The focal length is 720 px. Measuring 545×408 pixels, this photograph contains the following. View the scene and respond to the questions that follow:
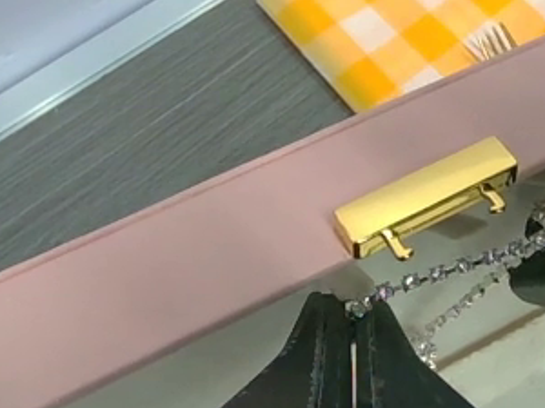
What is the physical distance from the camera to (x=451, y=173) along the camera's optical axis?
0.382 feet

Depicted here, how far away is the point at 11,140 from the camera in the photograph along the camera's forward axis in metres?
0.397

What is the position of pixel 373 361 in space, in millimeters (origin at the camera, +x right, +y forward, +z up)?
(15, 102, -23)

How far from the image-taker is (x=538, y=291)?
15.5 centimetres

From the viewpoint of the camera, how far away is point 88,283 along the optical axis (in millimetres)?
120

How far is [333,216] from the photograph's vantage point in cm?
11.9

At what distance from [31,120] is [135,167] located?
63 mm

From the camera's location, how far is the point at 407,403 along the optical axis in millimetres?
86

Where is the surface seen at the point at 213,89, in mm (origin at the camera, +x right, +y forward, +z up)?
(-31, 404, 63)

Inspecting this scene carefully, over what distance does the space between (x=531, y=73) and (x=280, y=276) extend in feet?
0.197

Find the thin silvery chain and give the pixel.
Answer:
(467, 267)

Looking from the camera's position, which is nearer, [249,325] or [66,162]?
[249,325]

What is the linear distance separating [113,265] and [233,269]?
20 millimetres

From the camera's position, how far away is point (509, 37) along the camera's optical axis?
1.317 ft

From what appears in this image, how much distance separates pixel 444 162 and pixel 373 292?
3.0 centimetres

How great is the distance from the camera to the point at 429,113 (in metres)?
0.127

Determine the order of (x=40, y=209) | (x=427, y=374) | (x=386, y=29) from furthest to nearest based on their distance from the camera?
(x=386, y=29) → (x=40, y=209) → (x=427, y=374)

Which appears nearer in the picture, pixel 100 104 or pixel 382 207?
pixel 382 207
